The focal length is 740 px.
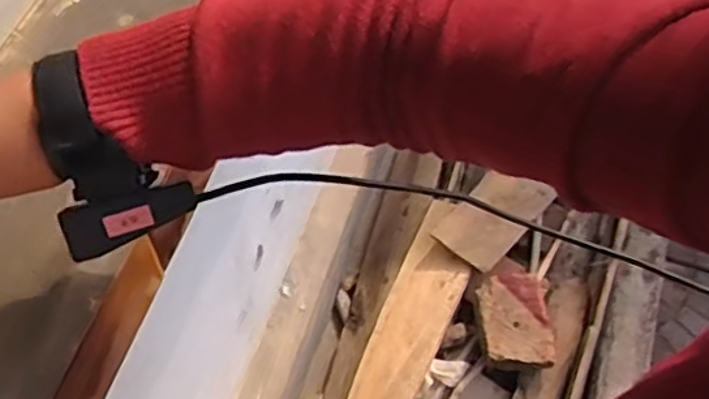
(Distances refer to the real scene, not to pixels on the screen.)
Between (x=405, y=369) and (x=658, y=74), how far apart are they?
1.006 m

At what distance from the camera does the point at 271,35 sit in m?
0.342

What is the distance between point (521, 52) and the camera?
299mm

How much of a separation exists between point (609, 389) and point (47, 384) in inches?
40.92

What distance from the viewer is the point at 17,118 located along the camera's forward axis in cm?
35.2

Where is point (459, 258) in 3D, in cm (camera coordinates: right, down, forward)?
(18.9, 10.7, 133.7)

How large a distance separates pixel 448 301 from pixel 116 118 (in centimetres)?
102.2

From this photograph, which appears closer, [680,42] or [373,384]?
[680,42]

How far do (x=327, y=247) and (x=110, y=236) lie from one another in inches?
34.86

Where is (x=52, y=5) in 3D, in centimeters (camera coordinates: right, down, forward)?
(-22.7, -14.6, 55.8)

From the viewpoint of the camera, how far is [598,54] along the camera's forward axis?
277 mm

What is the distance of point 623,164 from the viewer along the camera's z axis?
0.936ft

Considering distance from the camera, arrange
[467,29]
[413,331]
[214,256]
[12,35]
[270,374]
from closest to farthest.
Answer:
1. [467,29]
2. [12,35]
3. [214,256]
4. [270,374]
5. [413,331]

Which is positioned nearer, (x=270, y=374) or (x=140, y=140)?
(x=140, y=140)

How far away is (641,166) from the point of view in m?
0.281

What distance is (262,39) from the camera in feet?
1.124

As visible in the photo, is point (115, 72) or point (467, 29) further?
point (115, 72)

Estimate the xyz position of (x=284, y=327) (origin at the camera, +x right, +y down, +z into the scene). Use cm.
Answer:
(-11.2, 20.6, 118.9)

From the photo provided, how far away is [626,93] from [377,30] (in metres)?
0.113

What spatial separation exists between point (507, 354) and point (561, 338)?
107 mm

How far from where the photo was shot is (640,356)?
122.5cm

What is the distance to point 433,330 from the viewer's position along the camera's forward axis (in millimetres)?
1264

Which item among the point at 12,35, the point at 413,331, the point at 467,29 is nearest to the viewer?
the point at 467,29
